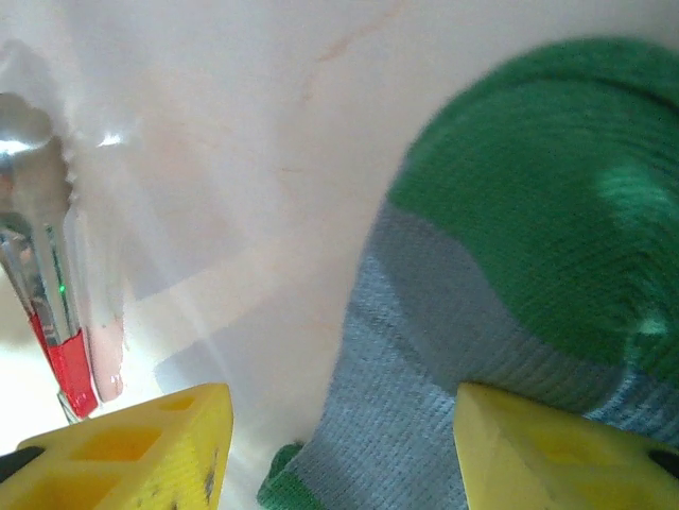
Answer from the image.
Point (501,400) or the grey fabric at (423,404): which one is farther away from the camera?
The grey fabric at (423,404).
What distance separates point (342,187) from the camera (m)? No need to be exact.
0.10m, roughly.
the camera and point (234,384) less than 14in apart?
Yep
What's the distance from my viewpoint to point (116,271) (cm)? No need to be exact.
23cm from the camera.
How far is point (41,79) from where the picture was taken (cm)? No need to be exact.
Maybe 19cm.
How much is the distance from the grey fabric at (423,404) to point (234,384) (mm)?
I get 107mm.
